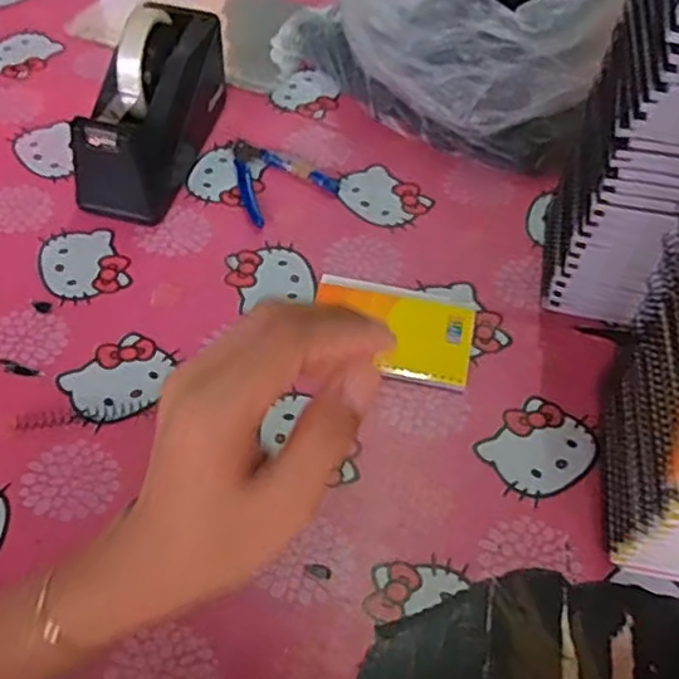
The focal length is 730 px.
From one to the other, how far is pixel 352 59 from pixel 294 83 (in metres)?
0.073

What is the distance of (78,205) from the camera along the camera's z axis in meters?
0.671

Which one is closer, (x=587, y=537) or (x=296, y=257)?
(x=587, y=537)

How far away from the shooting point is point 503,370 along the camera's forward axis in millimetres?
586

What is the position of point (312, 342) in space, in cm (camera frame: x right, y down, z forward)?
(-1.0, 0.2, 26.9)

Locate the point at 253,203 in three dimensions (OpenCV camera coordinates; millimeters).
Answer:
(-80, -123, 684)

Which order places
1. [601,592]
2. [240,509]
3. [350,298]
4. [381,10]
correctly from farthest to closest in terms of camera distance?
[381,10], [350,298], [601,592], [240,509]

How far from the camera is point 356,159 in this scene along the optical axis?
0.740 meters

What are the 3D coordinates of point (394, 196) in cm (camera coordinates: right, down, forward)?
(5.1, -13.2, 71.1)

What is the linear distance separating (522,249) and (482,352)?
5.18 inches

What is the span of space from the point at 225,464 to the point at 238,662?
0.238m

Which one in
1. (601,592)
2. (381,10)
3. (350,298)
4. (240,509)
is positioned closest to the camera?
(240,509)

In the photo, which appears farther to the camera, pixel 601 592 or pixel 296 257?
pixel 296 257

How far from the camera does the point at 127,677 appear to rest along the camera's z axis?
422 millimetres

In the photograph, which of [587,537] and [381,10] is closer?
[587,537]

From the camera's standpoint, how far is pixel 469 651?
446 mm

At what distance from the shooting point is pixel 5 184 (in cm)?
69.1

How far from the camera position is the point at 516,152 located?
2.368ft

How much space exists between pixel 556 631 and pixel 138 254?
0.450 m

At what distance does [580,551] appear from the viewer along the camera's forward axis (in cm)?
49.4

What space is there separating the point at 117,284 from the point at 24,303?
0.077 meters

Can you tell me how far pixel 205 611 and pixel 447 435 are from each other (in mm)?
216

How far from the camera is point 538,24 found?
2.110 feet
